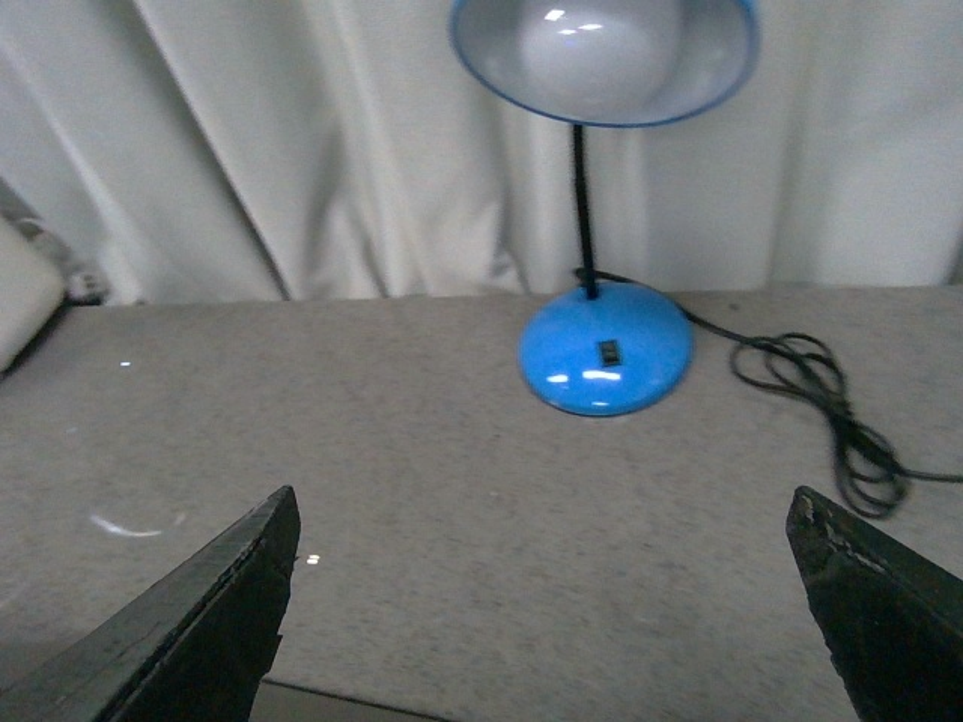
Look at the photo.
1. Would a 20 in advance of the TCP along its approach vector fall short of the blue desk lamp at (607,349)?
no
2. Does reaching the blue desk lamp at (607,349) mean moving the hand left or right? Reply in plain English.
To line up with the blue desk lamp at (607,349), the gripper must shift right.
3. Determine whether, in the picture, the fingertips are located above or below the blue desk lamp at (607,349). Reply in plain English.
The fingertips appear below the blue desk lamp at (607,349) in the picture.
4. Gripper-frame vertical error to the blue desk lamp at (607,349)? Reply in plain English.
The up/down offset of the blue desk lamp at (607,349) from the tool axis, in the end effector's frame, is 5.6 in down.
